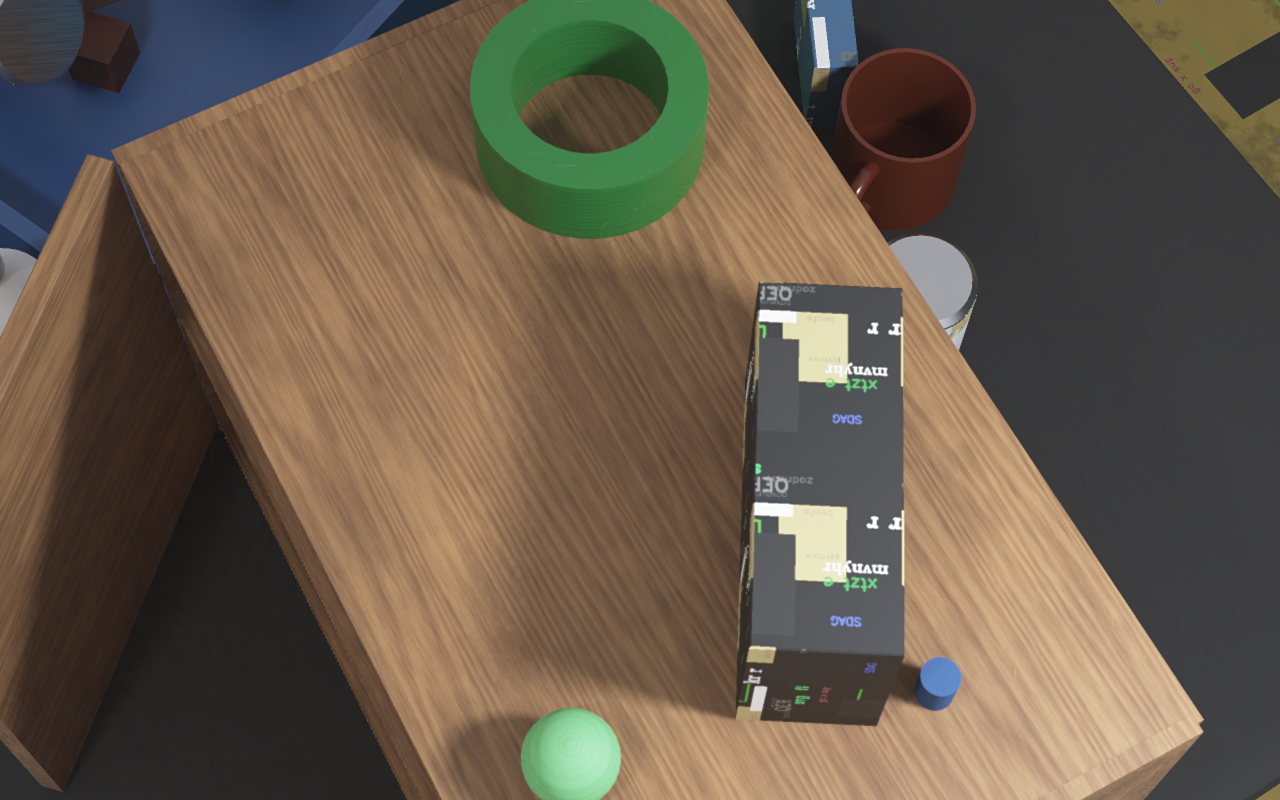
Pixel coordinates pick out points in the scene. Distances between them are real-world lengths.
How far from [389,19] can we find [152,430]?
337 mm

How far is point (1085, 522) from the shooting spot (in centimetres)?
136.6

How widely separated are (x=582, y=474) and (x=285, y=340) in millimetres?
158

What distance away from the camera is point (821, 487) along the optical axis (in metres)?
0.910

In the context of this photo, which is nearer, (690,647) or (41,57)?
(690,647)

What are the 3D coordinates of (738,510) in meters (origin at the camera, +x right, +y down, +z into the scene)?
(0.046, 0.051, 1.013)

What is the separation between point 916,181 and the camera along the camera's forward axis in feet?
4.574

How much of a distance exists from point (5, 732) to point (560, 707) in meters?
0.368

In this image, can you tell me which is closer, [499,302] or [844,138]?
[499,302]

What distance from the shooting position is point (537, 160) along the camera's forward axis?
103.5 centimetres

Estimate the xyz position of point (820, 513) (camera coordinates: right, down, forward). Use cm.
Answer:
(7.5, 4.7, 90.5)

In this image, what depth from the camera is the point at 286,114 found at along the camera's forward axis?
1.100 m

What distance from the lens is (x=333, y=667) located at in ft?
4.325

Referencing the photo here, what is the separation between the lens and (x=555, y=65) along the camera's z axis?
1.097 meters

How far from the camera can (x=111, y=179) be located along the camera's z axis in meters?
1.092

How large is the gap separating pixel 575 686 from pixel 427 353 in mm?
180

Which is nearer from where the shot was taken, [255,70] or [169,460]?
[169,460]

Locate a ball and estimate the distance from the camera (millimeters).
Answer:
(570, 756), 920 millimeters
